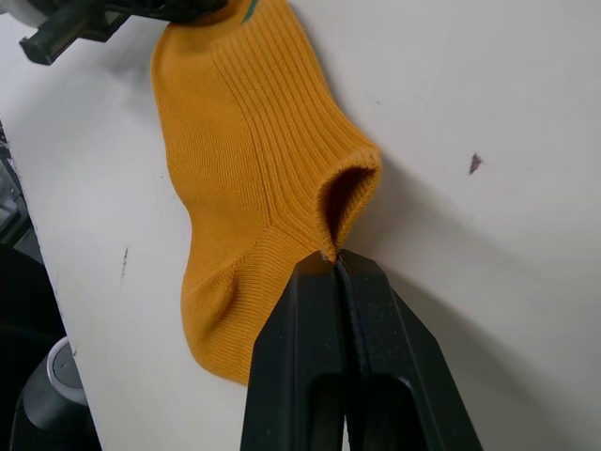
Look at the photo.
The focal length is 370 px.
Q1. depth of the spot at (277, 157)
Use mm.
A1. 128 millimetres

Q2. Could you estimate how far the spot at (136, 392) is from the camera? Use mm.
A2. 138 millimetres

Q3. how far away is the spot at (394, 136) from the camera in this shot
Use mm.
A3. 122 millimetres

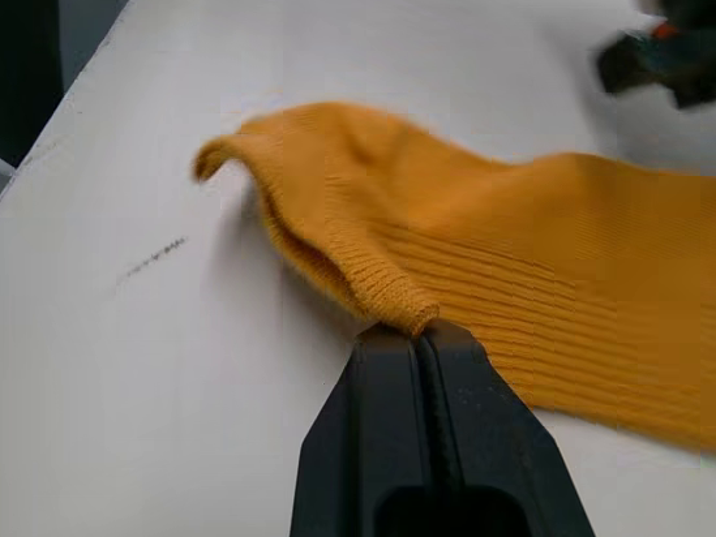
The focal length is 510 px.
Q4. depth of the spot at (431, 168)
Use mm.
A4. 149 millimetres

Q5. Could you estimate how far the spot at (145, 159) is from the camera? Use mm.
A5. 139 millimetres

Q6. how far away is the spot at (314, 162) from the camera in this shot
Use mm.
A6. 133 millimetres

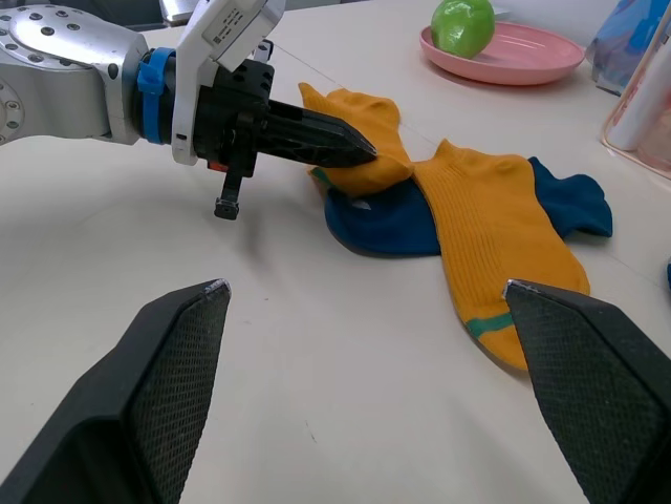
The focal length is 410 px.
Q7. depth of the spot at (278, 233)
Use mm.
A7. 263 millimetres

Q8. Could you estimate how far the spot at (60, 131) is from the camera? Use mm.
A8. 221 millimetres

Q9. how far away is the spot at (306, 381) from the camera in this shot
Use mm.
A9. 187 millimetres

